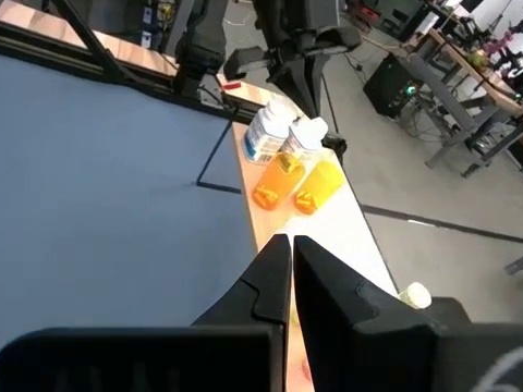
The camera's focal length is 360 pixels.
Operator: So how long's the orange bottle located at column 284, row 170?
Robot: Roughly 7.3 cm.
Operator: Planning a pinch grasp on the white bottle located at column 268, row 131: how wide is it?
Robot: Roughly 5.0 cm.
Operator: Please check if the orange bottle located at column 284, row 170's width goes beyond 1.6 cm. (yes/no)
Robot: Yes.
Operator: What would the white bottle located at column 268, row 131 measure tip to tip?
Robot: Roughly 8.3 cm.
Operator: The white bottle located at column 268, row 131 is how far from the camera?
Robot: Roughly 45.4 cm.
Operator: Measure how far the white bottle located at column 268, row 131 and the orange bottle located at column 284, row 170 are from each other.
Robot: Roughly 6.6 cm.
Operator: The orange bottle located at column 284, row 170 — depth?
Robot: Roughly 41.7 cm.
